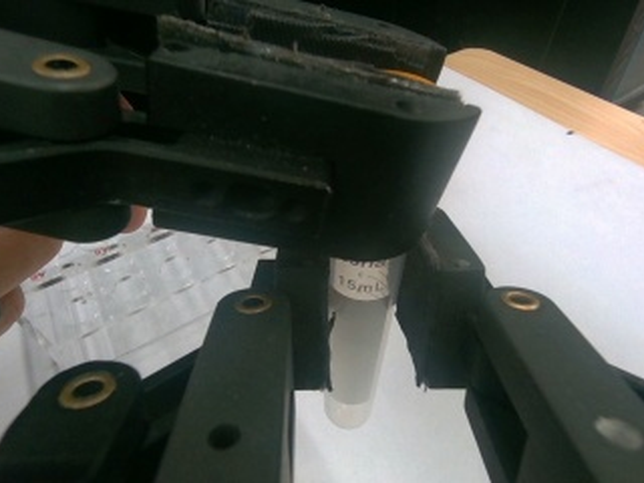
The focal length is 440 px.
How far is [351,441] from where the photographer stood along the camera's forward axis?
0.190 m

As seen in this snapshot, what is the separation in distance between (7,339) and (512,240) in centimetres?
29.2

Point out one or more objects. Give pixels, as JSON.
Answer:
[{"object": "clear plastic tray", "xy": [123, 292]}, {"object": "clear tube", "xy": [359, 341]}]

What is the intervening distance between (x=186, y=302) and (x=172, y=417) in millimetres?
174

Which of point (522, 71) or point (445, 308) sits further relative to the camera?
point (522, 71)

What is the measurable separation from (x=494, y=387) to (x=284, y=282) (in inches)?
1.54

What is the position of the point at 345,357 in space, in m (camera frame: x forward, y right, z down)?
(0.100, 0.005, 0.027)

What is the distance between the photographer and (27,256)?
10.5 centimetres

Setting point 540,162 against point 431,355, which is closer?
point 431,355

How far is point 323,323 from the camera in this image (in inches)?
3.12

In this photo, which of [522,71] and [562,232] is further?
[522,71]

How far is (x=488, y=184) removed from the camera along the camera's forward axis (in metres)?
0.304

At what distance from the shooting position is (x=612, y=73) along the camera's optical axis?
1.253 metres

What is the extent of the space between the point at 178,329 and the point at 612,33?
4.644ft

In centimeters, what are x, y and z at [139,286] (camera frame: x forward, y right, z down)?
(21.5, -8.9, 2.2)

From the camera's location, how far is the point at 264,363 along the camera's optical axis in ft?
0.195

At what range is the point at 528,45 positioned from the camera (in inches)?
48.70

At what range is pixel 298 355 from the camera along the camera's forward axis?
0.080 meters
